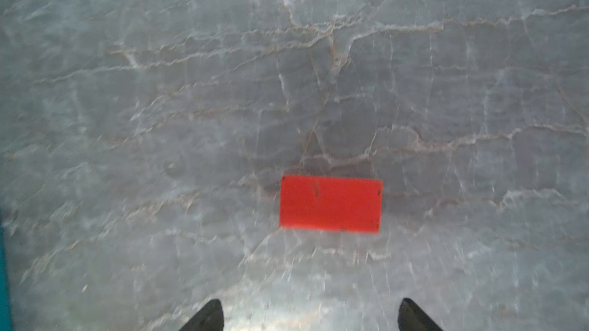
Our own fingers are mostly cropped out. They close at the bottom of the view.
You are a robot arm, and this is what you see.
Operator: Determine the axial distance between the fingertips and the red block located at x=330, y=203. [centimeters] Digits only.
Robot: 5.3
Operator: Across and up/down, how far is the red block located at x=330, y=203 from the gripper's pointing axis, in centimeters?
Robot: 1.1 right and 2.3 up
